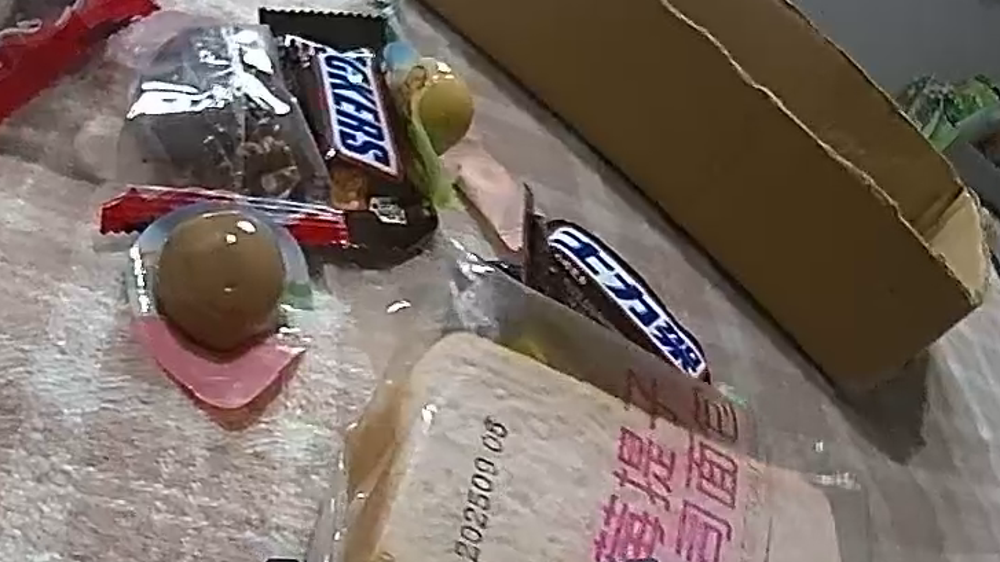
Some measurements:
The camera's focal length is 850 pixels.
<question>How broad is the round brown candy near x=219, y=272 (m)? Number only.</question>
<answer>0.026</answer>
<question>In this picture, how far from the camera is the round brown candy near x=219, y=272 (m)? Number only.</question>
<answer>0.160</answer>
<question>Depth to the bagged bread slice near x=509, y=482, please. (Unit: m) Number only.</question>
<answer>0.122</answer>
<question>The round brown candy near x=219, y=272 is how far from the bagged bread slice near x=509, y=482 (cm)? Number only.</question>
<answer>7.5</answer>
